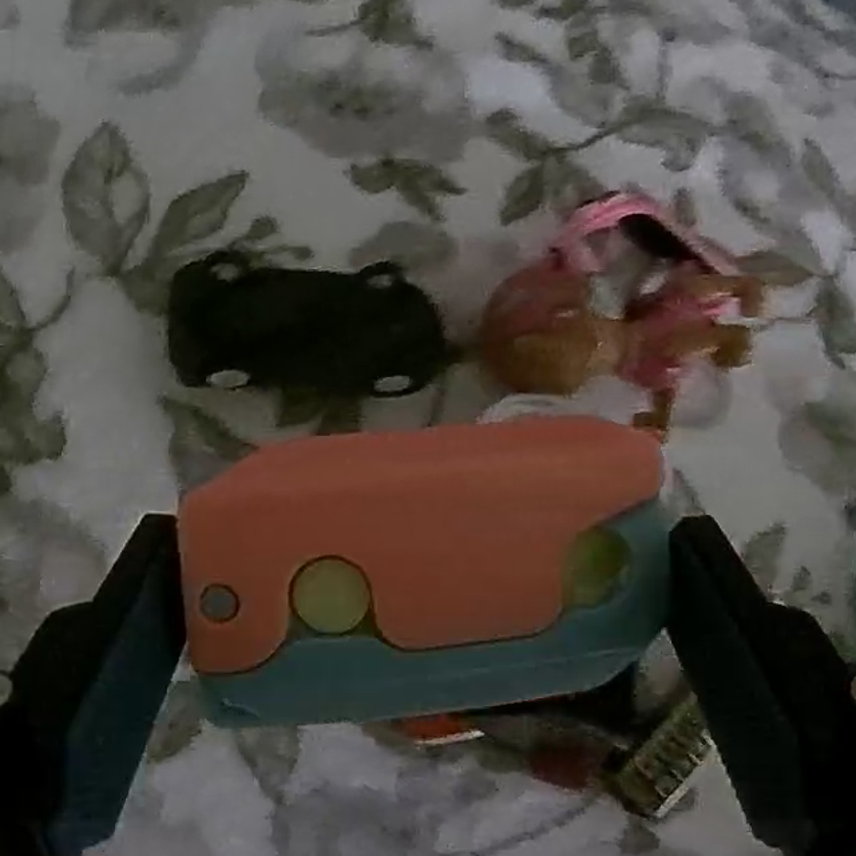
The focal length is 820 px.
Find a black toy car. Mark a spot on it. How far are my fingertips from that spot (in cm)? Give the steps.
Where the fingertips would meet: at (420, 530), depth ≈ 13.1 cm
Black toy car: at (347, 335), depth ≈ 21.5 cm
Ahead = object depth − fingertip depth = 21.5 − 13.1 = 8.4 cm
Right of the fingertips ≈ -1.9 cm
Down from the fingertips ≈ -3.0 cm
Total distance = √(ahead² + right² + down²) = √(8.4² + (-1.9)² + (-3.0)²) = 9.1 cm
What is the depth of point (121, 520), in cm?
20.0
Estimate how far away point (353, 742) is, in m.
0.20
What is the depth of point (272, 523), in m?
0.10
